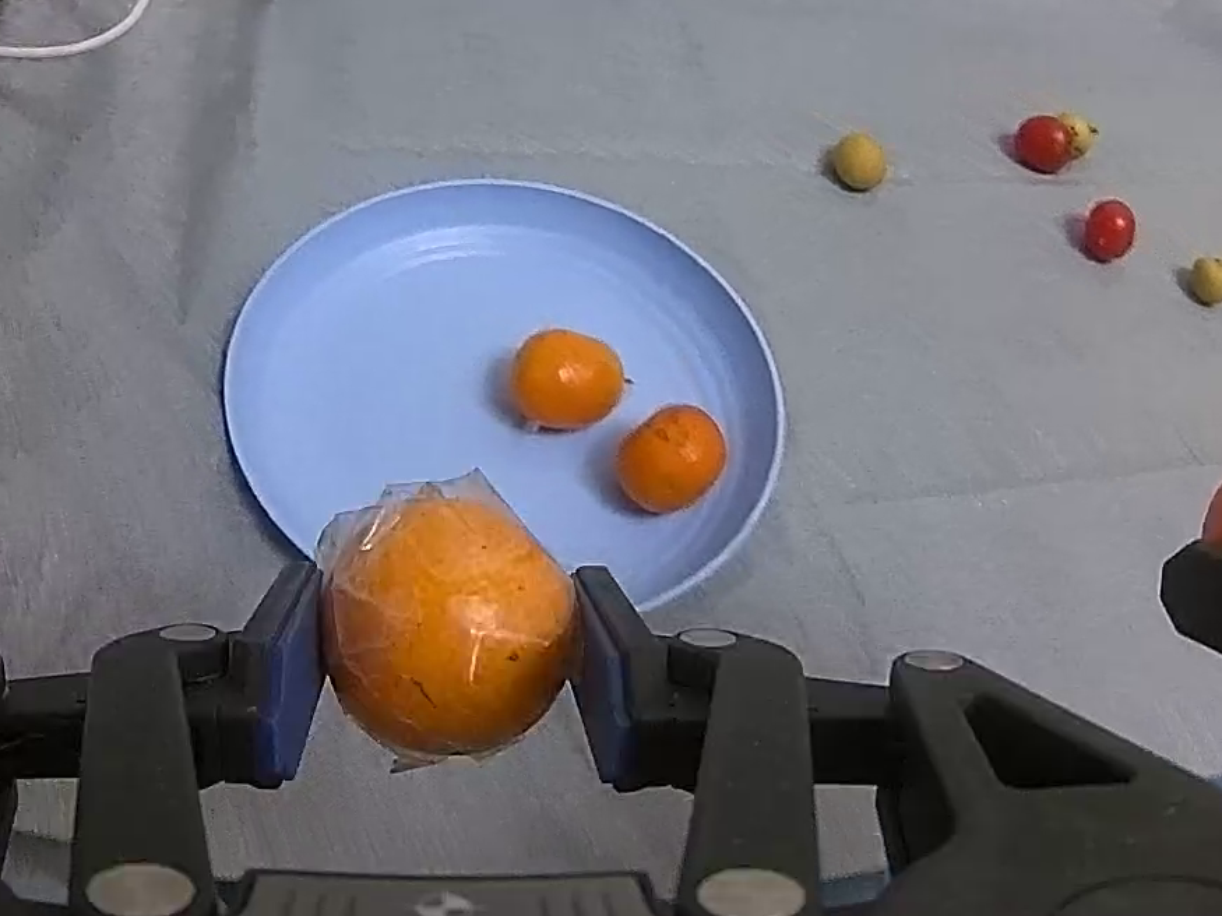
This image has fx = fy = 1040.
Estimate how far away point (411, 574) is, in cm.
13.1
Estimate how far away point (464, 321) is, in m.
0.404
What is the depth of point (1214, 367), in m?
0.418
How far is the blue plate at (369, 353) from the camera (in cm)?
37.5
